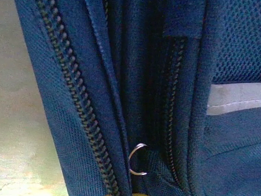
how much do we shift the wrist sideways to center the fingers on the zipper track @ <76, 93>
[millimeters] left by 13 mm
